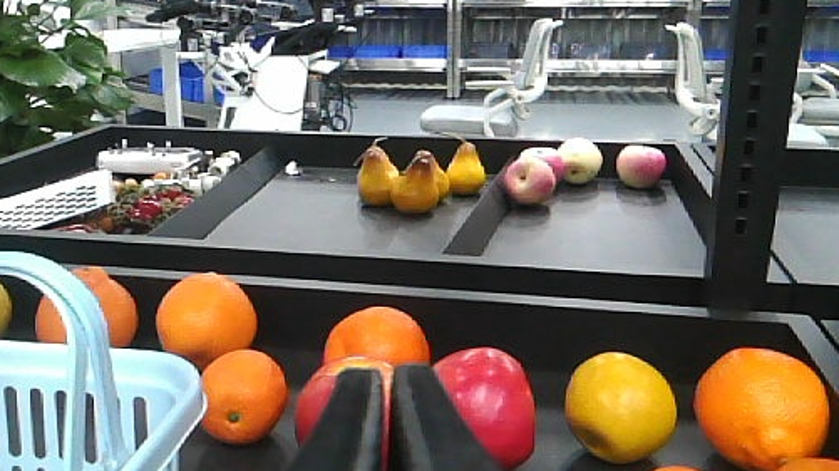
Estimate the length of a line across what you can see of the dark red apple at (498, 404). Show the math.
Actual span ≈ 8.7 cm
Edge pixels: (468, 350), (528, 456)
Span in the image = √((528 - 468)² + (456 - 350)²) = 122 px
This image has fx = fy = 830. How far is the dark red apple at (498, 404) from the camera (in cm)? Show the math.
Depth = focal length · actual span / span in the image = 830 · 8.7 / 122 = 59.2 cm
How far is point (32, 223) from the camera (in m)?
1.188
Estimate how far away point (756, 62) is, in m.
0.715
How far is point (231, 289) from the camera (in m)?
0.789
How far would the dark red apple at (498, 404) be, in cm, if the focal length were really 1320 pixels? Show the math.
Depth = focal length · actual span / span in the image = 1320 · 8.7 / 122 = 94.1 cm
